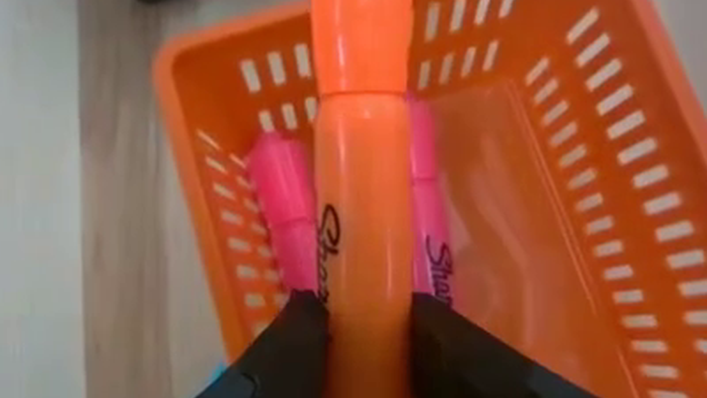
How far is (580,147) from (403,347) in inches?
3.65

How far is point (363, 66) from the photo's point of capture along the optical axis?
0.309ft

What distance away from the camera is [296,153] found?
0.166 m

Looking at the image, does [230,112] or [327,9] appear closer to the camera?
[327,9]

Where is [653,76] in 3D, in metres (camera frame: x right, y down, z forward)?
(0.067, -0.027, 0.135)

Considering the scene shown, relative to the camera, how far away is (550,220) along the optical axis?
0.582ft

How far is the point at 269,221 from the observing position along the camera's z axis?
0.532ft

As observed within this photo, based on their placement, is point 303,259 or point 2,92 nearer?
point 303,259

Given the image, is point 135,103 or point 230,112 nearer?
point 230,112

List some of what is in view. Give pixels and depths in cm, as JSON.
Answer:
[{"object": "orange marker", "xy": [359, 158], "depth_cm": 9.4}]

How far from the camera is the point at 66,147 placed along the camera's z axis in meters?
0.182

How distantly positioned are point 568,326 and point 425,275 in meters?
0.054

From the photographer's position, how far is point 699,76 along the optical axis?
191 millimetres

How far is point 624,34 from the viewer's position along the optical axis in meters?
0.140

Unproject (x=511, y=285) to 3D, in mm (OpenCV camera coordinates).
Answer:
(47, 26, 174)

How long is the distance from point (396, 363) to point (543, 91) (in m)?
0.106

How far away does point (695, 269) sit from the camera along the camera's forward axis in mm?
135
